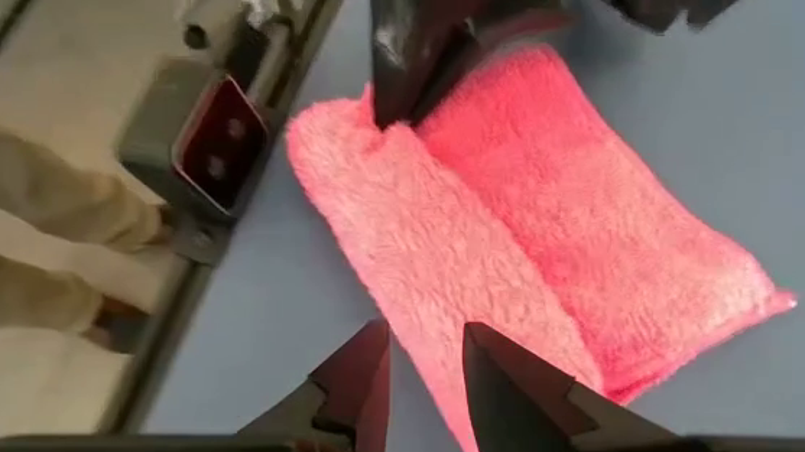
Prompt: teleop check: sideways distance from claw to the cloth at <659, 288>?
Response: From here, 0.089m right.

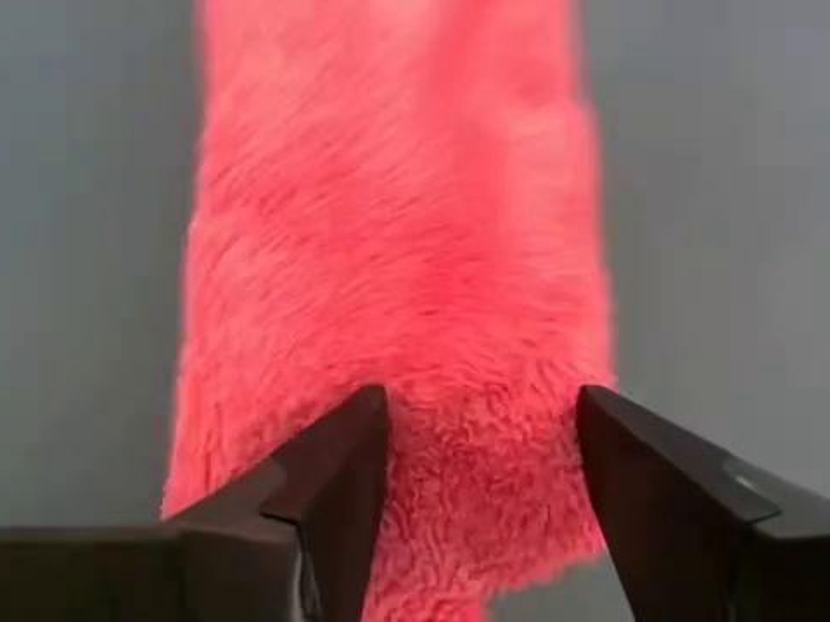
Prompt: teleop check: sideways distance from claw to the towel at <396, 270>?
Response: From here, 0.017m left.

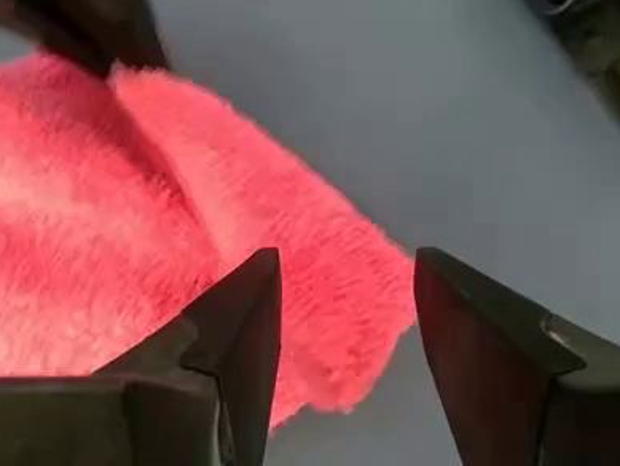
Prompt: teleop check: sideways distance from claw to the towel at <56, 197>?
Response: From here, 0.086m left.

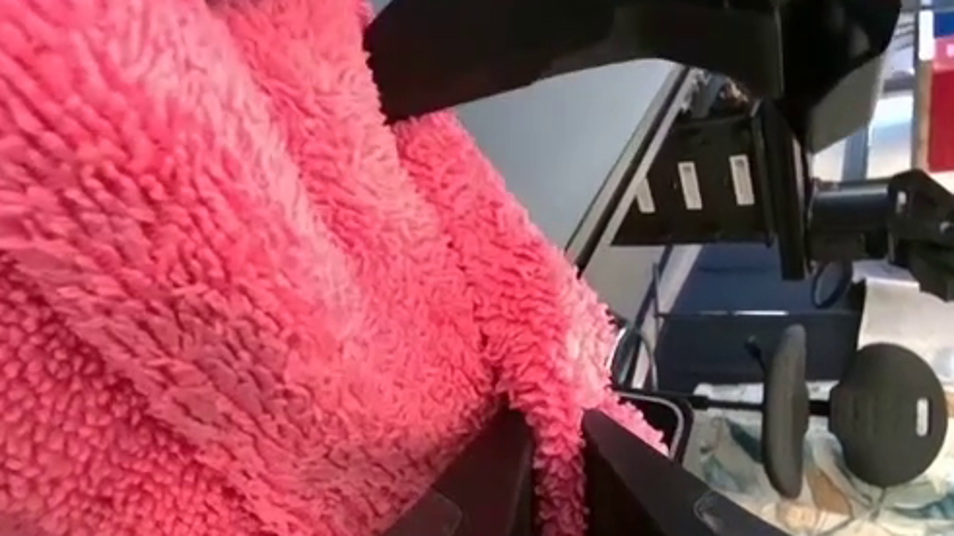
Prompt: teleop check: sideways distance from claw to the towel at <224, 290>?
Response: From here, 0.045m left.

